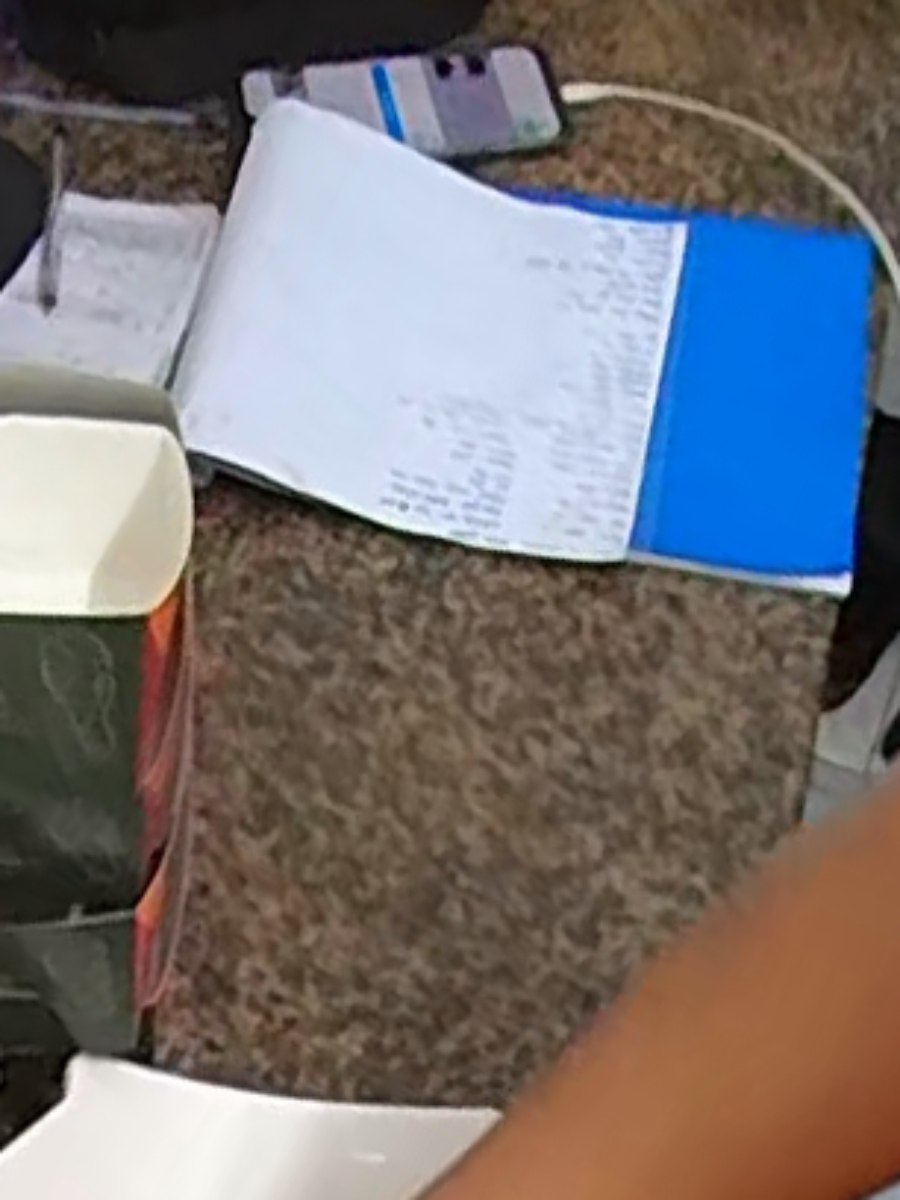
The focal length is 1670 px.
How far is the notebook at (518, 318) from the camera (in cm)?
79.1
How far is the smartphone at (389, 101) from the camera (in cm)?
89.2
